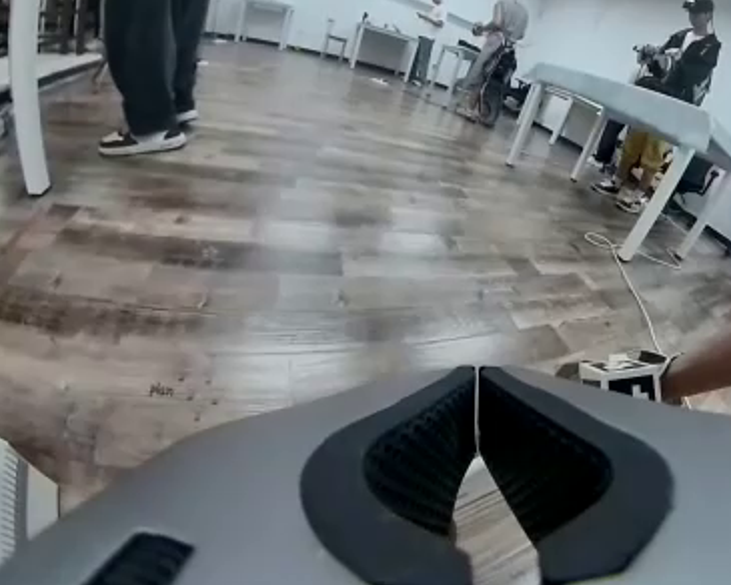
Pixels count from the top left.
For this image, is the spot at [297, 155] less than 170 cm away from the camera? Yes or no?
yes
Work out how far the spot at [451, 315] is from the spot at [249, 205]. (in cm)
64 cm
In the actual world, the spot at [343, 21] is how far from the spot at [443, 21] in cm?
192 cm
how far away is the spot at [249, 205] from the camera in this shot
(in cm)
87 cm
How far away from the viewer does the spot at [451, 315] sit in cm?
69 cm
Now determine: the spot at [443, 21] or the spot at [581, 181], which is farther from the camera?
the spot at [443, 21]
